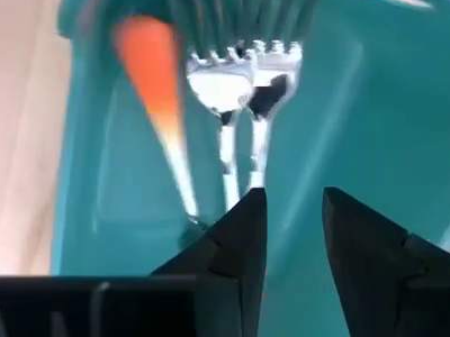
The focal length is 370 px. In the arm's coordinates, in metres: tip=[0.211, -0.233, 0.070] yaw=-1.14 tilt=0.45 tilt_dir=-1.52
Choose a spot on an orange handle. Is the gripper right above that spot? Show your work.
Orange handle: at (151, 67)
Where the gripper would land: (234, 118)
Offset right in the picture: about -0.030 m
Offset up in the picture: about 0.025 m
Picture right, in the arm's axes = (cos(yaw), sin(yaw)) = (cos(-1.14), sin(-1.14)) = (0.418, -0.909)
Picture up, in the arm's axes = (-sin(yaw), cos(yaw)) = (0.909, 0.418)
Move = offset right * picture right + offset up * picture up = -0.030 * (0.418, -0.909) + 0.025 * (0.909, 0.418) = (0.010, 0.038) m
Goal = tip + move = (0.211, -0.233) + (0.010, 0.038) = (0.221, -0.195) m
Length of the move = sqrt(0.010^2 + 0.038^2) = 0.039 m
Lined up (within 0.02 m)? 0.039 >= 0.02, so no
